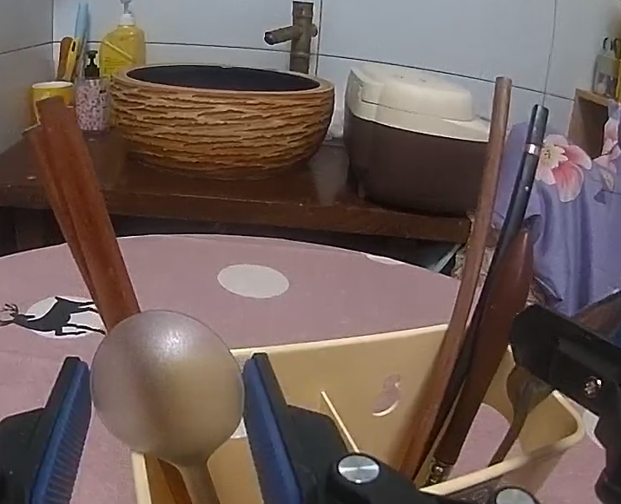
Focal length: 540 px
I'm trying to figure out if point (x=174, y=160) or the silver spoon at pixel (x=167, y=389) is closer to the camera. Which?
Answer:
That's the silver spoon at pixel (x=167, y=389).
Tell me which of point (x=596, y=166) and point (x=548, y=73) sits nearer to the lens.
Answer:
That would be point (x=596, y=166).
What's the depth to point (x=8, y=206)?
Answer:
Estimated at 768 mm.
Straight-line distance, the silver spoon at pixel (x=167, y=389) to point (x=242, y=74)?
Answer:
979 mm or so.
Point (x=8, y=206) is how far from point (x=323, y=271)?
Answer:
~546 mm
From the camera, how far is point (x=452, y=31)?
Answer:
It's 1135 mm away.
